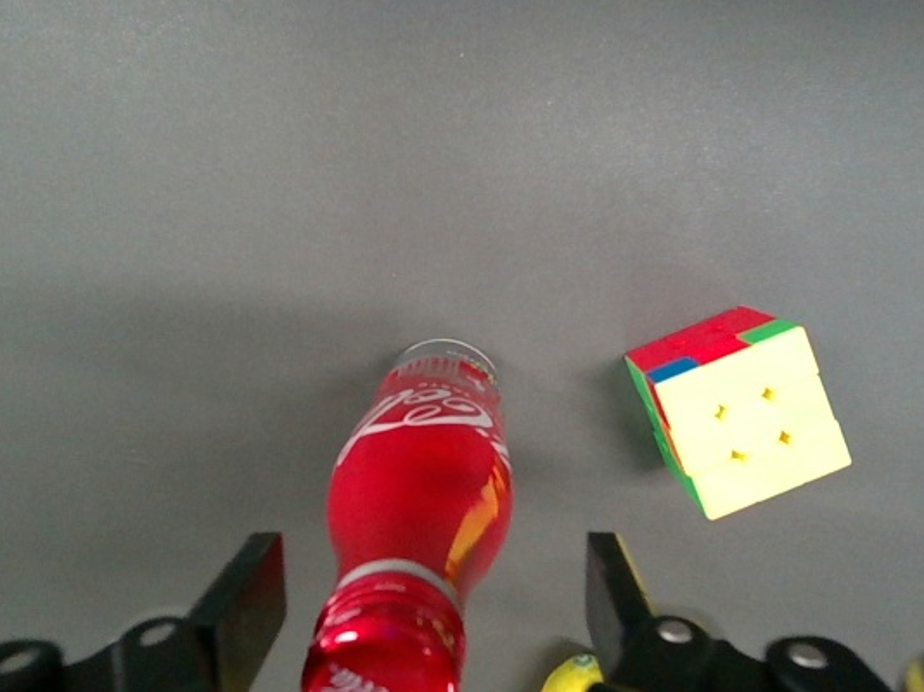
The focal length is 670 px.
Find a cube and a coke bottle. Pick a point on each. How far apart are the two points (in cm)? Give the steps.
Cube: pixel (746, 429), depth ≈ 24.0 cm
Coke bottle: pixel (419, 490), depth ≈ 15.7 cm
Offset in the image plane ≈ 11.2 cm
Depth offset = 24.0 - 15.7 = 8.3 cm
Straight-line distance = sqrt(offset in the image plane^2 + depth offset^2) = sqrt(11.2^2 + 8.3^2) = 13.9 cm
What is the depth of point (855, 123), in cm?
27.5
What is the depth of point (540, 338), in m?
0.291
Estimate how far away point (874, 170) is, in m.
0.278
